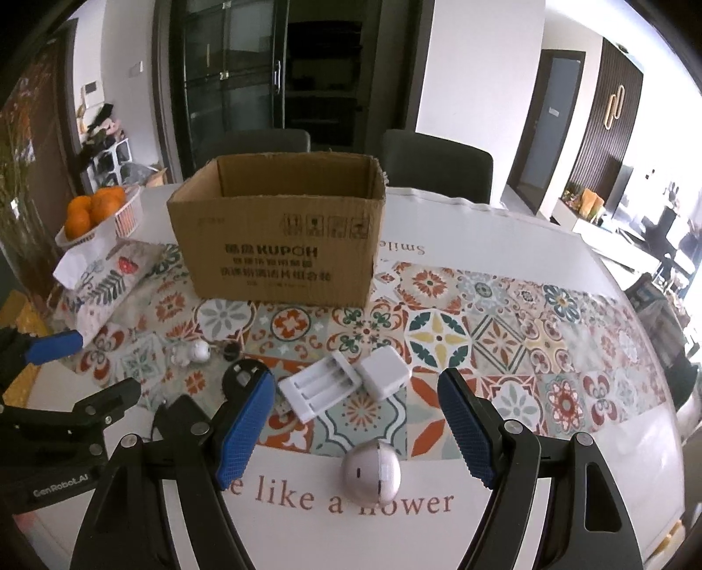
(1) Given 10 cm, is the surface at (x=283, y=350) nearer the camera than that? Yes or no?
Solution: no
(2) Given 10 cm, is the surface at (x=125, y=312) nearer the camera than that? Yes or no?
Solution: no
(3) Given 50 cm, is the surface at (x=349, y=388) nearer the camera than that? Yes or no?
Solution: yes
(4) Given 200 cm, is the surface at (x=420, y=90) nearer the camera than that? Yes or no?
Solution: yes
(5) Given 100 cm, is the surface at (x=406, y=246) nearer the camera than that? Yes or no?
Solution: yes
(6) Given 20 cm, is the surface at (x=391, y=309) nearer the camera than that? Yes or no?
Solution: no
